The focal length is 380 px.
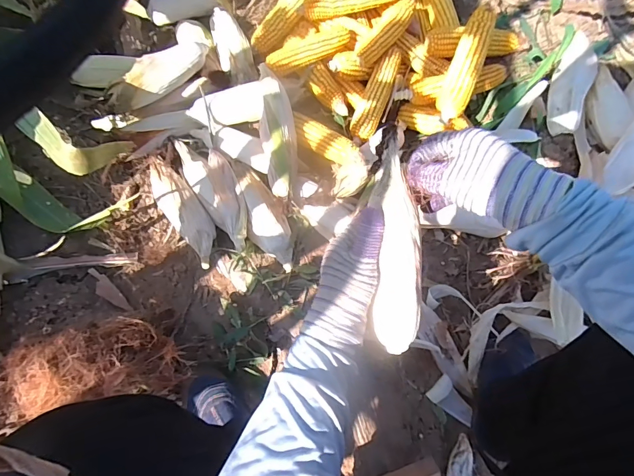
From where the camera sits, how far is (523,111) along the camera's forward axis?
69.6 cm

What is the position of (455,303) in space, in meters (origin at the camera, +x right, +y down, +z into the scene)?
(0.248, 0.117, 0.683)

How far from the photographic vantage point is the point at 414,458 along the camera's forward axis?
615 millimetres

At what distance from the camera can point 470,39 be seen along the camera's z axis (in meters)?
0.643

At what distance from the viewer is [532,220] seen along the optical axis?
272 mm

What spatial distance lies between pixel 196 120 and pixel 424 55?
453 millimetres

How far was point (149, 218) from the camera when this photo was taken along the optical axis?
73.3 centimetres

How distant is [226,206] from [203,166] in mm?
92

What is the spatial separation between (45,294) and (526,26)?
101.4 cm

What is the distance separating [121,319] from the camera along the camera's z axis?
0.588 m

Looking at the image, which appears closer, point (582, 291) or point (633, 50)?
point (582, 291)

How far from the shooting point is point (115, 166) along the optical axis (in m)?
0.745

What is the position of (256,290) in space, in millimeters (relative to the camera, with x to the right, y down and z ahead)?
(-110, 96, 692)

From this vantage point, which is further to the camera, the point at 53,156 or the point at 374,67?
the point at 374,67

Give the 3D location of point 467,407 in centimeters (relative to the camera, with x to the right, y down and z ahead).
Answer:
(24.6, 27.6, 62.3)

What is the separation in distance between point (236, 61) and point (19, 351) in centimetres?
60.7

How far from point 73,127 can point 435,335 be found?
0.789 m

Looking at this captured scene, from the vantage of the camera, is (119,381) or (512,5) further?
(512,5)

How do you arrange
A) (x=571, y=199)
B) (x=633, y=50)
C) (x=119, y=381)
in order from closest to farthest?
(x=571, y=199)
(x=119, y=381)
(x=633, y=50)

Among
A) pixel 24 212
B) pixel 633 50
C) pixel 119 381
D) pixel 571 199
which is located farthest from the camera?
pixel 633 50

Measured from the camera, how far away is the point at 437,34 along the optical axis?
691mm

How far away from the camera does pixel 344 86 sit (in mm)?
737

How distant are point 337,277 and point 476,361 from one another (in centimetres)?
41.7
